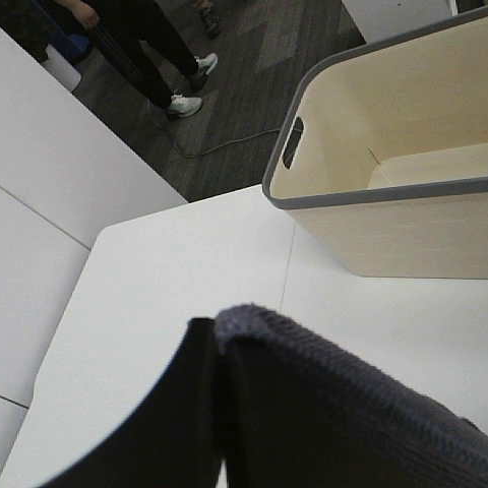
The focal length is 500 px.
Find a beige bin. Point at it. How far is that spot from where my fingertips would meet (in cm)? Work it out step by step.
Where the fingertips would meet: pixel (216, 353), depth ~ 12.1 cm
Beige bin: pixel (414, 170), depth ~ 76.5 cm
Ahead = object depth - fingertip depth = 76.5 - 12.1 = 64.4 cm
Right of the fingertips ~ 30.0 cm
Down from the fingertips ~ -11.0 cm
Straight-line distance = sqrt(ahead**2 + right**2 + down**2) = sqrt(64.4**2 + 30.0**2 + (-11.0)**2) = 71.9 cm
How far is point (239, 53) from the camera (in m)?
2.95
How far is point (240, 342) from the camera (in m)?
0.10
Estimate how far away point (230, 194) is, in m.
1.03
